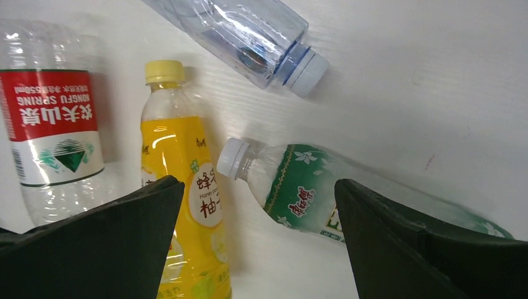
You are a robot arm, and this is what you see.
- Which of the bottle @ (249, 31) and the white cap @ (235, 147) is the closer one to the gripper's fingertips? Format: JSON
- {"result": "white cap"}
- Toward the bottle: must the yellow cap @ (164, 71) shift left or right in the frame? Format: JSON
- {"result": "right"}
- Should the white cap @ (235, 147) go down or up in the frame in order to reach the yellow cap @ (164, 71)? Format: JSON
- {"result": "up"}
